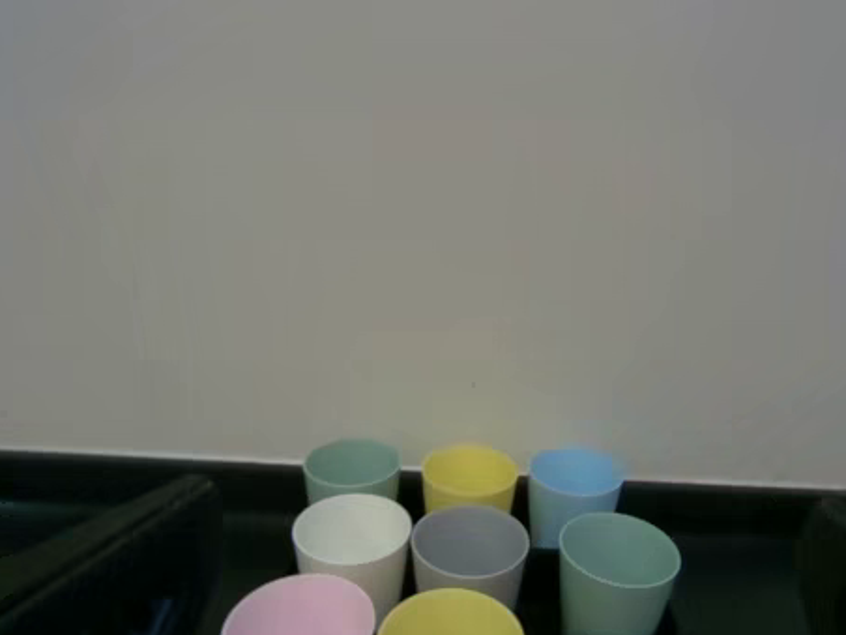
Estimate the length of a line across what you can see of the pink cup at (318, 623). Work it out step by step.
Actual span ≈ 7.5 cm
Endpoints: (225, 623), (375, 623)
Span in pixels = 375 − 225 = 150 px
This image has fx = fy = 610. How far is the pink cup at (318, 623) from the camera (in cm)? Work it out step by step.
Depth = focal length × actual span ÷ span in pixels = 610 × 7.5 ÷ 150 = 30.5 cm
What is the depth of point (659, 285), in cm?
50.1
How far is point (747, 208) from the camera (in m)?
0.483
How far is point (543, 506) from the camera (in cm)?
45.6
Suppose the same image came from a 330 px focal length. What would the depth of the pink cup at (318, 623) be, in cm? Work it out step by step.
Depth = focal length × actual span ÷ span in pixels = 330 × 7.5 ÷ 150 = 16.5 cm
